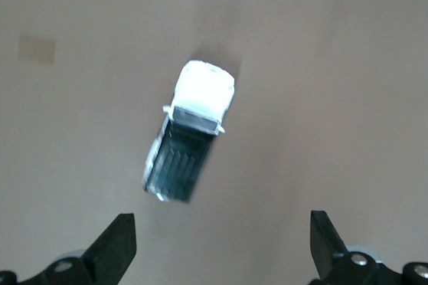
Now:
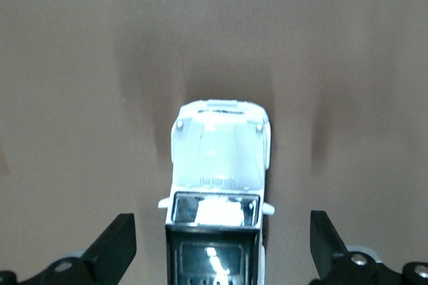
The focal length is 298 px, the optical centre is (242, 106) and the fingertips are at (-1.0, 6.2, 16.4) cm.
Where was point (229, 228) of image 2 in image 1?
[200, 130]
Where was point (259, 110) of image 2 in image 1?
[231, 78]
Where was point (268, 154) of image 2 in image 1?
[229, 103]
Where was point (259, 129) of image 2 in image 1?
[230, 87]
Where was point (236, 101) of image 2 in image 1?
[221, 69]
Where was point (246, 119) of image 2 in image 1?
[224, 79]
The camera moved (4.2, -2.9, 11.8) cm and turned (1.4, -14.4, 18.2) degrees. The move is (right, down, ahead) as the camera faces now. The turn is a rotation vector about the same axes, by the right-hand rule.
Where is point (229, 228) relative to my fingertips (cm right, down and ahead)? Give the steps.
Same point in image 1: (200, 130)
Lens distortion: small
Without the rotation = (200, 130) rotated by (-1.4, 14.4, -18.2) degrees = (285, 137)
Disparity in y = 137 − 228 = -91 px
Pixels from centre = 137 − 106 = 31 px
Depth = (focal length × move down − pixels from centre × move ahead) / disparity = (298 × (-2.9) − 31 × 11.8) / (-91) = (-864.2 − 365.8) / (-91) = -1230 / (-91) = 13.5 cm
Right of the camera = (x − centre x) × depth / focal length = (229 − 242) × 13.5 / 298 = -0.6 cm
Down from the camera = (y − centre y) × depth / focal length = (228 − 106) × 13.5 / 298 = 5.5 cm
From the fingertips = (right, down, depth) − fingertips = (-0.6, 5.5, 13.5) − (-1.0, 6.2, 16.4) = (0.4, -0.7, -2.9) cm
Would the fingertips close on that exact spot? maybe
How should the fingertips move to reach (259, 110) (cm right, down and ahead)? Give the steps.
Same point in image 1: (231, 78)
Lens distortion: small
Without the rotation = (231, 78) rotated by (-1.4, 14.4, -18.2) degrees = (298, 78)
Disparity in x = 298 − 259 = 39 px
Pixels from centre = 298 − 242 = 56 px
Depth = (focal length × move right − pixels from centre × move ahead) / disparity = (298 × 4.2 − 56 × 11.8) / 39 = (1251.6 − 660.8) / 39 = 590.8 / 39 = 15.1 cm
Right of the camera = (x − centre x) × depth / focal length = (259 − 242) × 15.1 / 298 = 0.9 cm
Down from the camera = (y − centre y) × depth / focal length = (110 − 106) × 15.1 / 298 = 0.2 cm
From the fingertips = (right, down, depth) − fingertips = (0.9, 0.2, 15.1) − (-1.0, 6.2, 16.4) = (1.9, -6.0, -1.3) cm
Would the fingertips close on that exact spot? no
